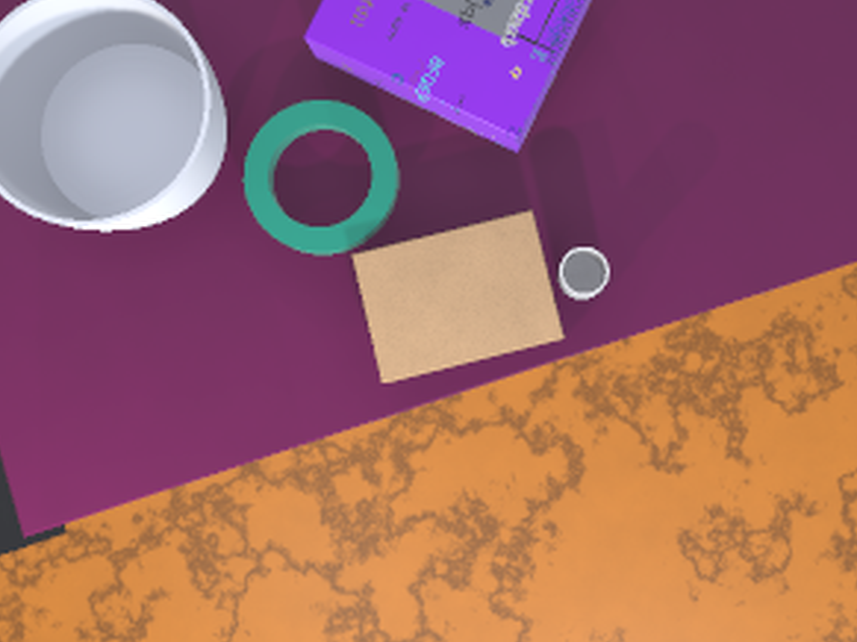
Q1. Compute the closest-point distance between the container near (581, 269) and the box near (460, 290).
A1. 0.7 centimetres

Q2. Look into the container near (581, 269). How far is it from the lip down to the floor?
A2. 4.2 centimetres

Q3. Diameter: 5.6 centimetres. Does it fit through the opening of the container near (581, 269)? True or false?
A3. False

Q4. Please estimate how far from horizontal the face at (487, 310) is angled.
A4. 0 degrees

